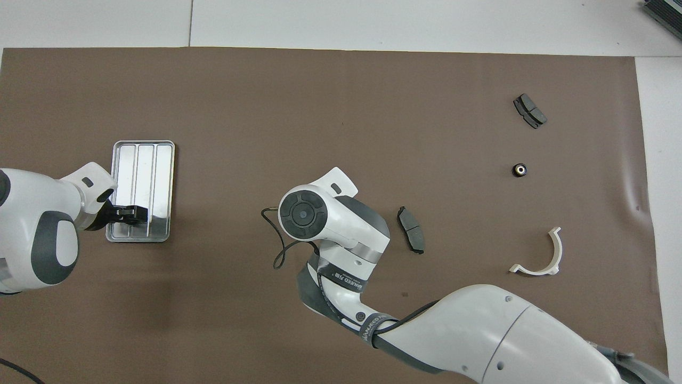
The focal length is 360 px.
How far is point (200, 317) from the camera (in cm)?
83.5
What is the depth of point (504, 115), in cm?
90.4
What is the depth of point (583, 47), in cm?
93.7
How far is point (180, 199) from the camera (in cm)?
86.2
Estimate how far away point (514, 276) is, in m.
0.855
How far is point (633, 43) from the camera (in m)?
0.941
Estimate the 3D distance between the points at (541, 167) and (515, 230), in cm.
17.0
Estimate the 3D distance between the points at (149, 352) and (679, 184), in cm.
130.8
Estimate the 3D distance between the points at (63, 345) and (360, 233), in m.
0.761
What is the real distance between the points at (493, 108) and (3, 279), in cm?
100.2
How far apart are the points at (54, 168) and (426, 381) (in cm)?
101.3
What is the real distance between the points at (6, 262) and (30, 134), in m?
0.537
